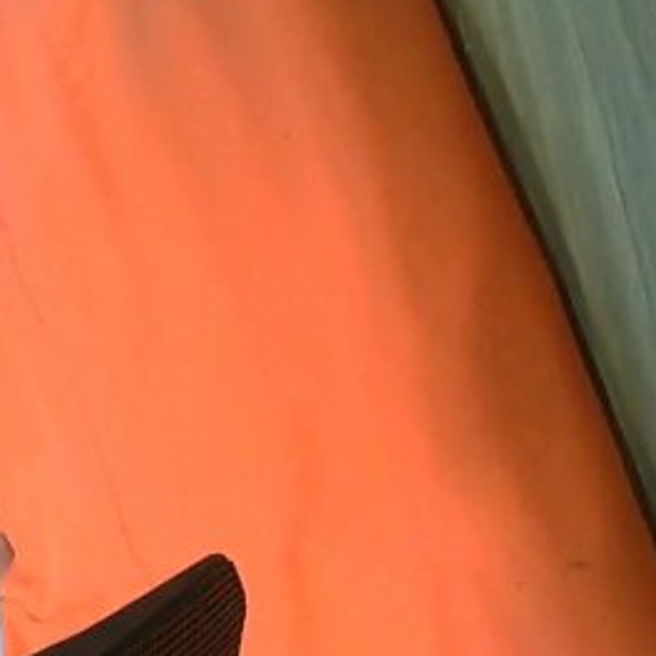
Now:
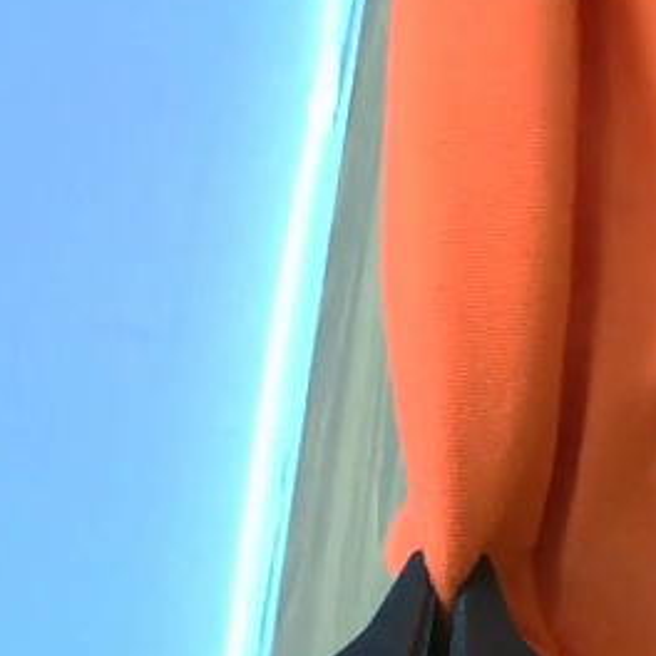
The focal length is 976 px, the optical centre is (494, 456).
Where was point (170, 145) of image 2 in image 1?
out of view
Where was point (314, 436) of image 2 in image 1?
out of view
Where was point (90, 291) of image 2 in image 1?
out of view
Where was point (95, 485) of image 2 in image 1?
out of view
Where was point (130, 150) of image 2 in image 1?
out of view
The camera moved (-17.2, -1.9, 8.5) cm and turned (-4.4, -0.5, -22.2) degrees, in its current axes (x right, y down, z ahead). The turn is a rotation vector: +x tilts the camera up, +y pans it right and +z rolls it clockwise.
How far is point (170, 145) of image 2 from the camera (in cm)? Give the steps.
In image 1: out of view, so can't triangulate
Depth by eye ≈ 39.4 cm
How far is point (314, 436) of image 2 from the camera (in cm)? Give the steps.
In image 1: out of view, so can't triangulate
Depth by eye ≈ 41.2 cm
